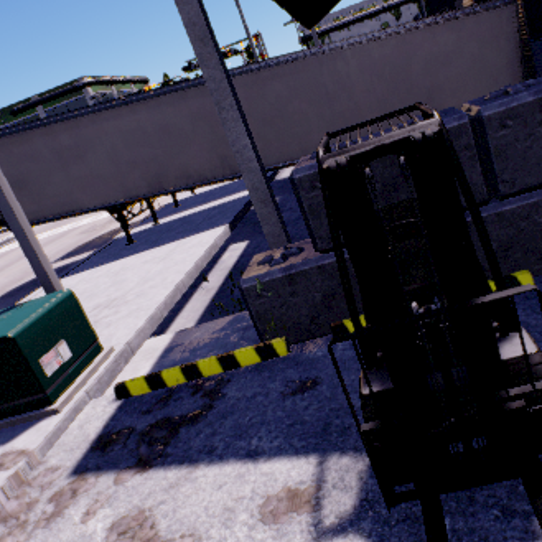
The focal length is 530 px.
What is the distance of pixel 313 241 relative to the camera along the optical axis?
5.82 m

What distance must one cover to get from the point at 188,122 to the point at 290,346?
33.6 ft

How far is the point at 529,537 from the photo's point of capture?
2.77m

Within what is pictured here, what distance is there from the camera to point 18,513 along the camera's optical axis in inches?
198

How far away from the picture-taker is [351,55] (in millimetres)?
13423

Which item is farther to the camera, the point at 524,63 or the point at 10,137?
the point at 10,137

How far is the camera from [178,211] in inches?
772

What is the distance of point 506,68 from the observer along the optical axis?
12.9 metres

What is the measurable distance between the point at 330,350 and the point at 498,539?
1.42m

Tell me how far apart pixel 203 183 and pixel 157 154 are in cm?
150

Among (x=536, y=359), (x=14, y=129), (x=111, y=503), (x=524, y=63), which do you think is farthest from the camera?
(x=14, y=129)

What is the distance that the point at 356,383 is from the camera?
16.0 ft

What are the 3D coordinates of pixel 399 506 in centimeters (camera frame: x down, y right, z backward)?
(151, 84, -334)

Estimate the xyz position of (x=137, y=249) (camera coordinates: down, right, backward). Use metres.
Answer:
(-0.61, -3.63, -15.09)

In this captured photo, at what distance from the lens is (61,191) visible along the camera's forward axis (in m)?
16.1

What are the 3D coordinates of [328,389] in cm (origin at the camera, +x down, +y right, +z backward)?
(111, 56, -494)

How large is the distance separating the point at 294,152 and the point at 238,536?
12.0 meters

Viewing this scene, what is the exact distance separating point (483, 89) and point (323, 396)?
11349mm

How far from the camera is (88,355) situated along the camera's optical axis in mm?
7352

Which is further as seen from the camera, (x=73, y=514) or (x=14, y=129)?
(x=14, y=129)

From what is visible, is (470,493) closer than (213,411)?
Yes

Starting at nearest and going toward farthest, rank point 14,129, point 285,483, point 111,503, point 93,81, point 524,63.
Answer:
1. point 285,483
2. point 111,503
3. point 524,63
4. point 14,129
5. point 93,81

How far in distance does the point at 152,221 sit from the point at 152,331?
1148 cm
